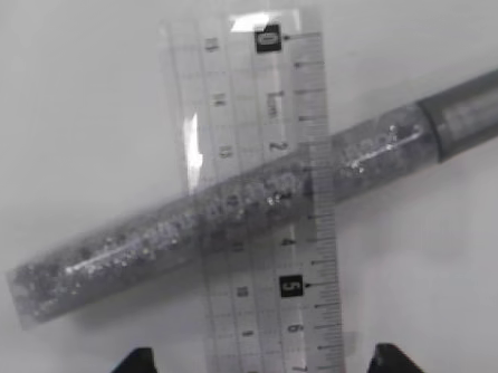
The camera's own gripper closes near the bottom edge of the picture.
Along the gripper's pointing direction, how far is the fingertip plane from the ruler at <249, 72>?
9 millimeters.

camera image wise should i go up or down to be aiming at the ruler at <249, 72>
Up.

